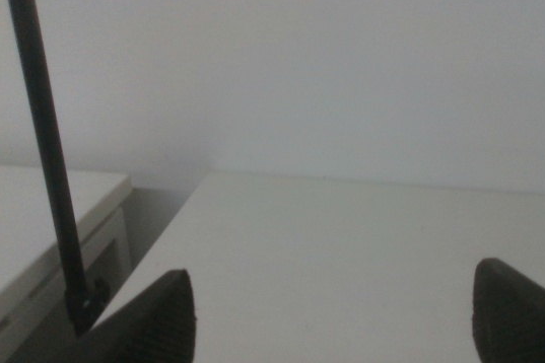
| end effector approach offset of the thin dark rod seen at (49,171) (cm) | 28.0 |
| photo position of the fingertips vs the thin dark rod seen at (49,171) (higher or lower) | lower |
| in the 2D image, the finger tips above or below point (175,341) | above |
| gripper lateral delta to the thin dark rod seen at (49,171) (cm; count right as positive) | -24.2 |
